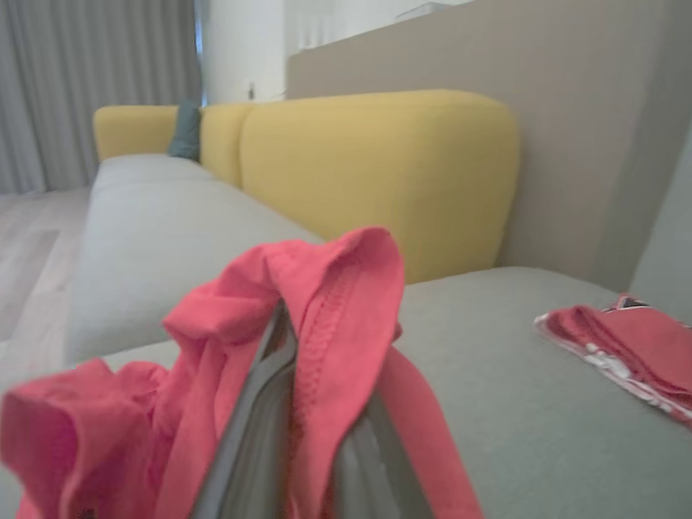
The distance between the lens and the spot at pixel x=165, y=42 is 3.03 m.
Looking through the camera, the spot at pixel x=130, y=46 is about 2.89 m away.
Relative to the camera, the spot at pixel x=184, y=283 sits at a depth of 0.59 m.
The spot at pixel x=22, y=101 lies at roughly 2.52 m from the camera.
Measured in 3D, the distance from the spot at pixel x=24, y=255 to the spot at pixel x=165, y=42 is 2.46 m.
